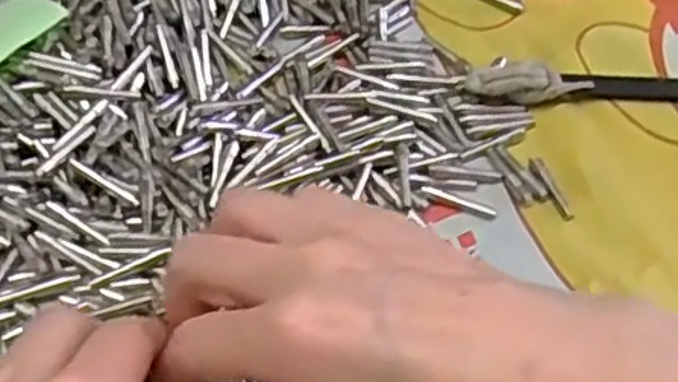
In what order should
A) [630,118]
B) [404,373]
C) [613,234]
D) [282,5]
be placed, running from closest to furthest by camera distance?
1. [404,373]
2. [613,234]
3. [630,118]
4. [282,5]

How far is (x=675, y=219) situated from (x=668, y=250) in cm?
1.6

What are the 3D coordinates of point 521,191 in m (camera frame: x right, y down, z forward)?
(0.069, 0.000, 0.332)

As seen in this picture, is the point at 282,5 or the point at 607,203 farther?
the point at 282,5

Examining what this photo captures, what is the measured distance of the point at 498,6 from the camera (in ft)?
1.294

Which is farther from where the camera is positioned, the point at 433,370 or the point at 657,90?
the point at 657,90

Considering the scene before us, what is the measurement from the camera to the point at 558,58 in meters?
0.374

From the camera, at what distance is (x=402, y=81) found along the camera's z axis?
1.179ft

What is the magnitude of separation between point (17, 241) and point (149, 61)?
0.304 ft

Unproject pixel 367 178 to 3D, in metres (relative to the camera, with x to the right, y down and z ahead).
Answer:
(0.011, -0.005, 0.331)

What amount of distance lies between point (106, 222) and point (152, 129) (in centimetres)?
4.4

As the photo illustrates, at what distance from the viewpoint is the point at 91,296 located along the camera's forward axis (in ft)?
0.986

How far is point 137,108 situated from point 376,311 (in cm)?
16.5

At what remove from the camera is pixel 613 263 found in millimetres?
312

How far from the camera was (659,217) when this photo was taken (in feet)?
1.062

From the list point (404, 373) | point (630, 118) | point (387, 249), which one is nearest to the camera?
point (404, 373)

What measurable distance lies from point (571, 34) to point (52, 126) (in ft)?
0.721

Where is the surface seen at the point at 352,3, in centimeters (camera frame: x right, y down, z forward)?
(0.6, -8.2, 38.7)

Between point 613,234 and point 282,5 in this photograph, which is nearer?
point 613,234

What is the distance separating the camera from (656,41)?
38.3cm

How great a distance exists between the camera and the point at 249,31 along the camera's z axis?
38.3 cm

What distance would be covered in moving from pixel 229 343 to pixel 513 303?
7.5 centimetres

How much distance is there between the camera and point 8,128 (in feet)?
1.068
